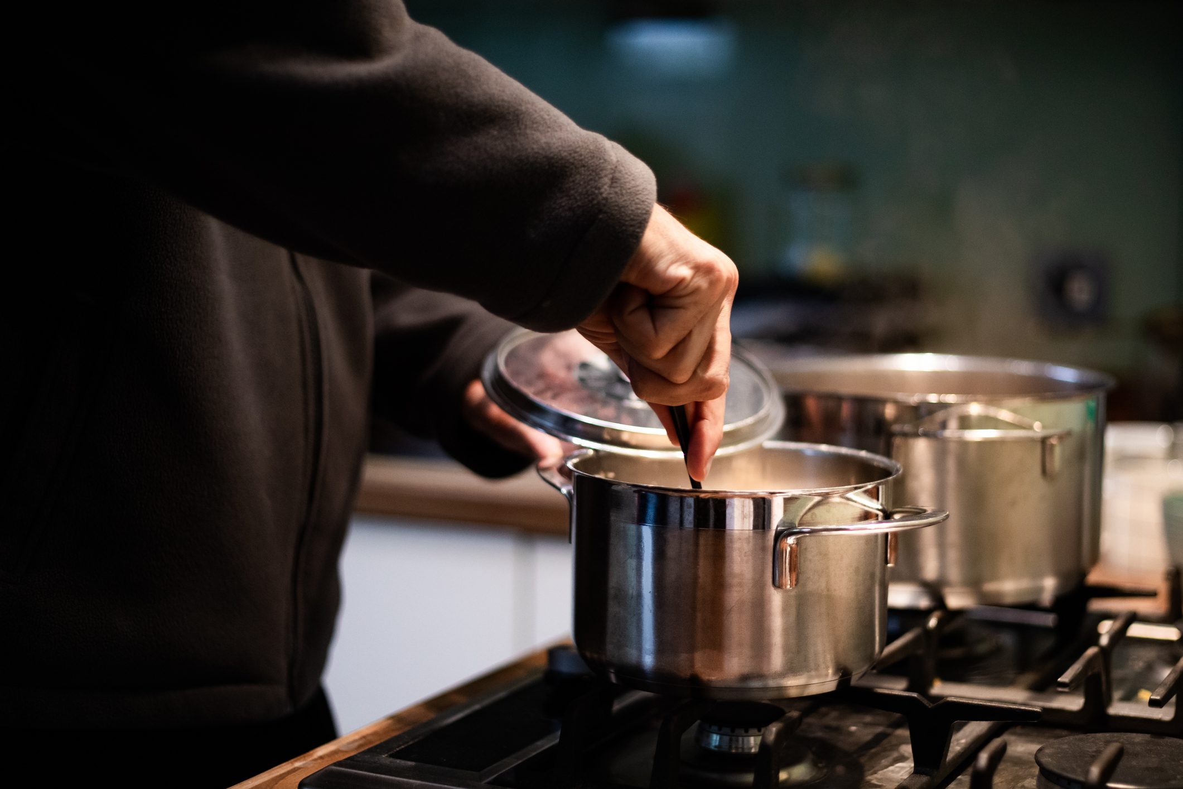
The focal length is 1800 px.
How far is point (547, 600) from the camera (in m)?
1.820
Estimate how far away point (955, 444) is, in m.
1.126
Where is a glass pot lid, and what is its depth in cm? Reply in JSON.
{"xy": [609, 400], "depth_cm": 113.8}
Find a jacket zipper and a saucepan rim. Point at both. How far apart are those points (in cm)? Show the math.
Jacket zipper: at (313, 462), depth: about 118.4 cm
Saucepan rim: at (942, 366), depth: about 136.6 cm
Offset across the image: about 45.5 cm
Depth offset = 136.6 - 118.4 = 18.2 cm
Distance = sqrt(offset across the image^2 + depth offset^2) = sqrt(45.5^2 + 18.2^2) = 49.0 cm
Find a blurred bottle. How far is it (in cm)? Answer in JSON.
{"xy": [816, 224], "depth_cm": 254.1}
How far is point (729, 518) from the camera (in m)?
0.935
